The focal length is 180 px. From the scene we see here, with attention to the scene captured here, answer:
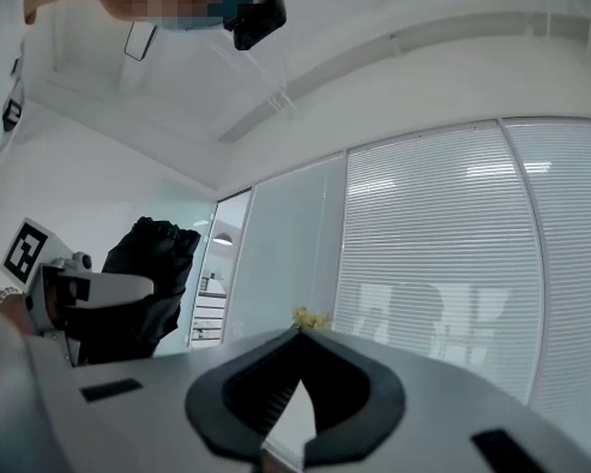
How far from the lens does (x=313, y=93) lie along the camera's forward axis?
1.825 metres

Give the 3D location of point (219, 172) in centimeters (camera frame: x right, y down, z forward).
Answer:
(-117.7, -98.7, 265.5)

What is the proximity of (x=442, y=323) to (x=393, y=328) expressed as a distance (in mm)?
242

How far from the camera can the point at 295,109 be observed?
5.750 feet

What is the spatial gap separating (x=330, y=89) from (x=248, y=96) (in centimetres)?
98.4

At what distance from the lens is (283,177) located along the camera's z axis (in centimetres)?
168.2

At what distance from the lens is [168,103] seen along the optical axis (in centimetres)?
188.4

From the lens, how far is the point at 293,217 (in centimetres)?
144.4

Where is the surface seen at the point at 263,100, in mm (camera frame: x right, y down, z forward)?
(-429, -1668, 1933)

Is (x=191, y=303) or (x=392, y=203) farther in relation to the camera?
(x=191, y=303)

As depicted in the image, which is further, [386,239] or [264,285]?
[264,285]

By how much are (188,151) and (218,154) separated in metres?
0.467

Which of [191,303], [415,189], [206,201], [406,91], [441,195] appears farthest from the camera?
[206,201]

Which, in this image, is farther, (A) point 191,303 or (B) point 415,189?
(A) point 191,303

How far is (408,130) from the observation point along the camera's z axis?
0.974m

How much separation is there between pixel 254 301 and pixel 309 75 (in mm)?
2386

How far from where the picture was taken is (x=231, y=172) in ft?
8.048

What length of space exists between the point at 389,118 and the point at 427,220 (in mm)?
859

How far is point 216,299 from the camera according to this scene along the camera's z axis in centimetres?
242.9

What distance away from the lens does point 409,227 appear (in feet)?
2.847

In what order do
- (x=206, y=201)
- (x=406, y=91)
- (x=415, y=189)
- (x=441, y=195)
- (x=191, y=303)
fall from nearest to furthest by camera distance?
(x=441, y=195), (x=415, y=189), (x=406, y=91), (x=191, y=303), (x=206, y=201)

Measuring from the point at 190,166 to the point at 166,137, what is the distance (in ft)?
1.849

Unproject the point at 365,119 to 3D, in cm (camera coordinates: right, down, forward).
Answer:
(54.0, -94.8, 124.6)
